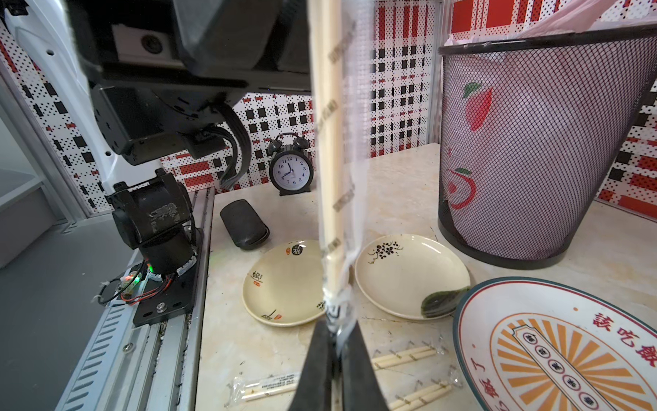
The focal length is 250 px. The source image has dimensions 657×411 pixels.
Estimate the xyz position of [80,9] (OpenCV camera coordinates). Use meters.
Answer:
(-0.079, -0.059, 0.080)

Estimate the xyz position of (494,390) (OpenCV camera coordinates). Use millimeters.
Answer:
(155, 160, 233)

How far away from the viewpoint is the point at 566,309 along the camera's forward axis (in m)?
0.288

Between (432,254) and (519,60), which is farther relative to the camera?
(432,254)

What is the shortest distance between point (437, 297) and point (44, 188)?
79.7 centimetres

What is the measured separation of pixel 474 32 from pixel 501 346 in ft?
2.410

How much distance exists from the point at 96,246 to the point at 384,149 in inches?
30.69

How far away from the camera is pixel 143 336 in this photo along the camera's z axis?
32.2cm

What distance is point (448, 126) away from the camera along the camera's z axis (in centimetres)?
35.1

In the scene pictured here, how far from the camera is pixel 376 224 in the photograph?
1.587ft

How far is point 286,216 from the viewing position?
0.541 metres

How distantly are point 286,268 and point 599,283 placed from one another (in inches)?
17.14

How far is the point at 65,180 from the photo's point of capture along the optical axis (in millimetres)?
576

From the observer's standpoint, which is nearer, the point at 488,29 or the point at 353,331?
the point at 353,331

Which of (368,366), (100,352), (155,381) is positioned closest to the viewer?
(368,366)

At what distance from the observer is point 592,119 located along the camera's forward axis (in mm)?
253

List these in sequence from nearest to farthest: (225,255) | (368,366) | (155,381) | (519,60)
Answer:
(368,366) → (519,60) → (155,381) → (225,255)

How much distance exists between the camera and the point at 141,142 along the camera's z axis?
0.192m

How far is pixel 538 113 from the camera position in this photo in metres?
0.262

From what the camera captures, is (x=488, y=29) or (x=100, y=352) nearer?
(x=100, y=352)

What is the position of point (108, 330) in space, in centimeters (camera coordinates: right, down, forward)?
(-28.6, 15.0, 33.5)

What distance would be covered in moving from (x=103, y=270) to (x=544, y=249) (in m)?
0.691

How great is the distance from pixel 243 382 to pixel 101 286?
30.7 cm
